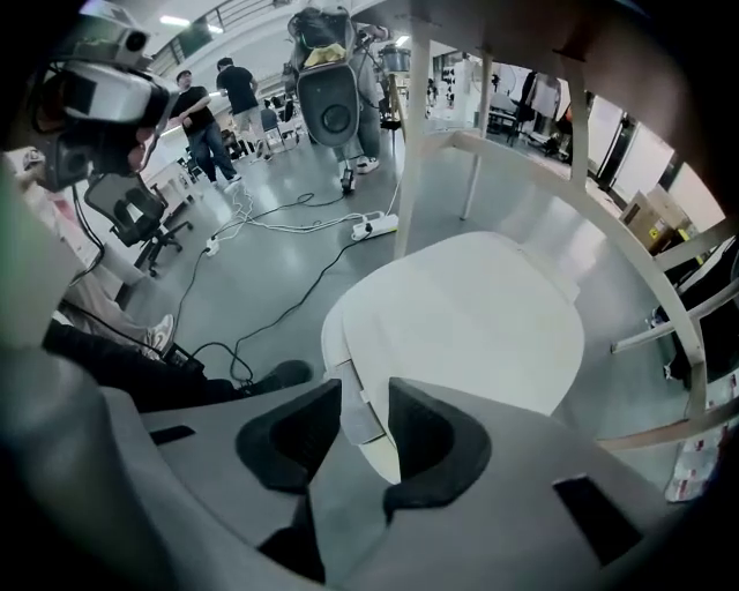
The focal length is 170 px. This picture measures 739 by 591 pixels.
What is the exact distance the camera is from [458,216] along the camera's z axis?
0.814m

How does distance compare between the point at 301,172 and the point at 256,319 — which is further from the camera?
the point at 301,172

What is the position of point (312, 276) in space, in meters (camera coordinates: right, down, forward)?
(-0.229, -0.065, 0.712)

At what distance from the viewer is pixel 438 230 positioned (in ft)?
2.535

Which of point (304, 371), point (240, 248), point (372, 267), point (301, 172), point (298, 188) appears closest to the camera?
point (304, 371)

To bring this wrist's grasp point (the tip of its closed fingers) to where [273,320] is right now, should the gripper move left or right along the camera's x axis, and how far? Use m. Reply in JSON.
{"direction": "left", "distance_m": 0.355}

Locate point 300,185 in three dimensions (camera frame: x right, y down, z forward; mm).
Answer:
(-551, -888, 1274)

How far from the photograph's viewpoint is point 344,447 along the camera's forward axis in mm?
385

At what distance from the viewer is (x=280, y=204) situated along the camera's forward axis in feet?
3.702

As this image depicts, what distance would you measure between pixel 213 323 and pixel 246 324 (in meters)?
0.220

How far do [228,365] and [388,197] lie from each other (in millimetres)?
1165

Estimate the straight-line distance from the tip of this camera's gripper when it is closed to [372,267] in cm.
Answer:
61.2

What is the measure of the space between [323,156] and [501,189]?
1829 mm

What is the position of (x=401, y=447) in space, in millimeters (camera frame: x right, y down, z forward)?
(20, 91, 82)

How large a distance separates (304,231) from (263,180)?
135.7cm

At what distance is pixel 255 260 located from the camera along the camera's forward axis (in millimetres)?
827

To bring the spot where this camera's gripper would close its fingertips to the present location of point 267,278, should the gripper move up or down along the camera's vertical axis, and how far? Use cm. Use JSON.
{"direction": "up", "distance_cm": 11.4}

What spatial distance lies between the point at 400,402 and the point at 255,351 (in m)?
0.656

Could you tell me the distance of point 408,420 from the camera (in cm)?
8.1

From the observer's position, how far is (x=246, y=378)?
1.690ft

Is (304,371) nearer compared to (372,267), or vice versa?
(304,371)

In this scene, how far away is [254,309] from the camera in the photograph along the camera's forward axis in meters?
0.660

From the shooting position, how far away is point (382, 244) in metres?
0.761

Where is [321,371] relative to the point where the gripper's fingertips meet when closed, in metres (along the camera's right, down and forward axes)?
(-0.135, 0.194, 0.404)

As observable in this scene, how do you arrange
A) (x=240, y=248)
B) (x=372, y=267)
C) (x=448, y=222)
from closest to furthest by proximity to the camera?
1. (x=372, y=267)
2. (x=448, y=222)
3. (x=240, y=248)

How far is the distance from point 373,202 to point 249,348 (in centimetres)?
96.4

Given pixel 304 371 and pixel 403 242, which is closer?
pixel 304 371
